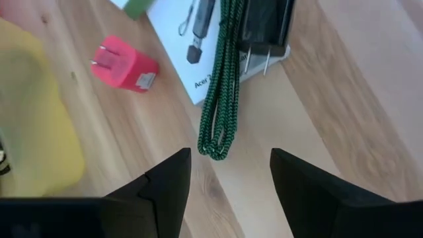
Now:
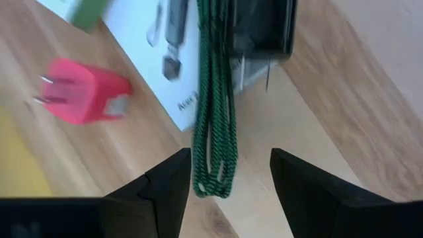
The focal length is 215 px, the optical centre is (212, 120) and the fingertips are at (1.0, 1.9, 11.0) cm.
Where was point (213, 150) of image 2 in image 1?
[217, 120]
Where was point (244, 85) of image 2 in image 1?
[248, 74]
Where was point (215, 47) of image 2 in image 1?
[230, 37]
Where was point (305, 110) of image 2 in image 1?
[296, 102]
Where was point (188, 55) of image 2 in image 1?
[208, 45]
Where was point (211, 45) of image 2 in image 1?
[227, 36]
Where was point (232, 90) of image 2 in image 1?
[239, 77]
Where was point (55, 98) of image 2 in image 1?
[103, 65]
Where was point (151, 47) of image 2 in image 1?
[181, 36]
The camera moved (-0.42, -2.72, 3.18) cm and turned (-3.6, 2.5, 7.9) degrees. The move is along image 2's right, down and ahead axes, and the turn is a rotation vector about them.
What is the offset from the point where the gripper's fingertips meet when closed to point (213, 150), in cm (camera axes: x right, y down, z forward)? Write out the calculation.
Match in image 1: (217, 120)
Lens distortion: small
Corrected for the turn = (217, 120) rotated by (3.6, -2.5, -7.9) degrees = (207, 106)
Disparity in y = 106 - 150 = -44 px
Pixels from centre = 106 - 120 = -14 px
Depth = (focal length * move down - pixels from centre * move ahead) / disparity = (215 * (-2.72) - (-14) * 3.18) / (-44) = (-584.8 - (-44.52)) / (-44) = -540.28 / (-44) = 12.3 cm
Right of the camera = (x - centre x) * depth / focal length = (213 - 212) * 12.3 / 215 = 0.1 cm
Down from the camera = (y - centre y) * depth / focal length = (150 - 120) * 12.3 / 215 = 1.7 cm
From the fingertips = (right, down, depth) - fingertips = (0.1, 1.7, 12.3) - (1.0, 1.9, 11.0) = (-0.9, -0.2, 1.3) cm
Would closing now pinch that exact spot? maybe
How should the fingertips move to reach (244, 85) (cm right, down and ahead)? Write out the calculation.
Match in image 1: (248, 74)
Lens distortion: small
Corrected for the turn = (248, 74) rotated by (3.6, -2.5, -7.9) degrees = (231, 56)
Disparity in y = 56 - 85 = -29 px
Pixels from centre = 56 - 120 = -64 px
Depth = (focal length * move down - pixels from centre * move ahead) / disparity = (215 * (-2.72) - (-64) * 3.18) / (-29) = (-584.8 - (-203.52)) / (-29) = -381.28 / (-29) = 13.1 cm
Right of the camera = (x - centre x) * depth / focal length = (244 - 212) * 13.1 / 215 = 1.9 cm
Down from the camera = (y - centre y) * depth / focal length = (85 - 120) * 13.1 / 215 = -2.1 cm
From the fingertips = (right, down, depth) - fingertips = (1.9, -2.1, 13.1) - (1.0, 1.9, 11.0) = (0.9, -4.0, 2.1) cm
Would closing now pinch that exact spot? no
